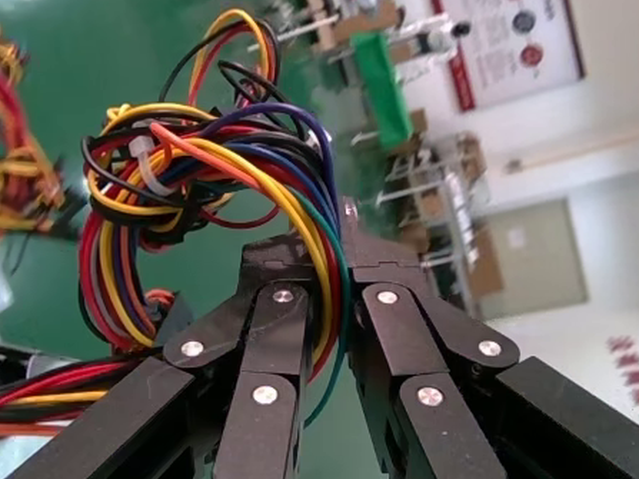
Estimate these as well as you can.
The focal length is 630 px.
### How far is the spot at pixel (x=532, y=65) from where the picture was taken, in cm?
Around 709.4 cm

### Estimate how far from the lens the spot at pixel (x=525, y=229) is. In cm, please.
Around 764.7 cm

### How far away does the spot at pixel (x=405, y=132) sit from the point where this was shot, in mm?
Around 6088 mm

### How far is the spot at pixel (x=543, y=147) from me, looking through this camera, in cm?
Around 741.5 cm

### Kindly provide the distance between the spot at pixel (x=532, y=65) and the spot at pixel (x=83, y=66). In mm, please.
Around 5906 mm

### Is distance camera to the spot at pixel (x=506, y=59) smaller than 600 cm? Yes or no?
No

